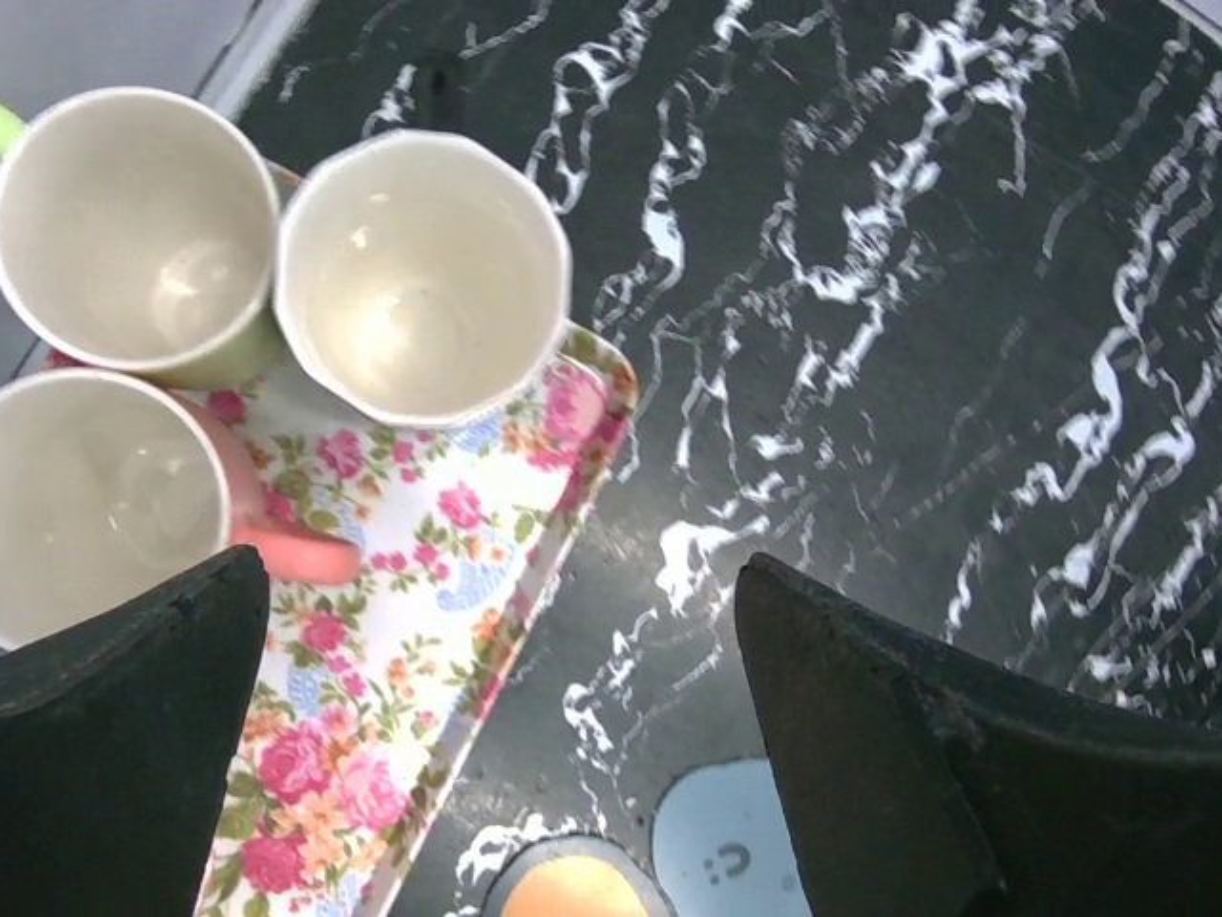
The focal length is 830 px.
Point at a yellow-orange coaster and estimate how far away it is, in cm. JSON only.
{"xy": [575, 877], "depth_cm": 34.8}
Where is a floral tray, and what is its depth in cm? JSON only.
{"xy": [463, 505], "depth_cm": 34.3}
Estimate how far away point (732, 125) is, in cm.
36.3
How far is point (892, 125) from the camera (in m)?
0.371
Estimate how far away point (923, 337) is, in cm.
37.1
